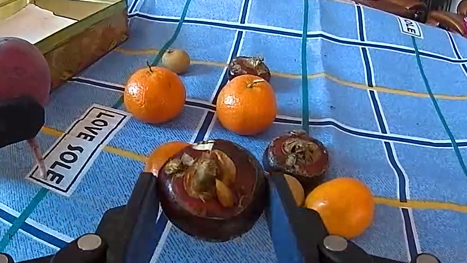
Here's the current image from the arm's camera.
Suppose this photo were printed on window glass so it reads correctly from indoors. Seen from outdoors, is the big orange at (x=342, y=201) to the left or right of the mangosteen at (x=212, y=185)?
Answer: left
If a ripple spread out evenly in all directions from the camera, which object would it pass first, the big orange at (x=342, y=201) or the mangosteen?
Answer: the mangosteen
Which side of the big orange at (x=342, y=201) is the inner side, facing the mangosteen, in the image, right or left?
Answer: left
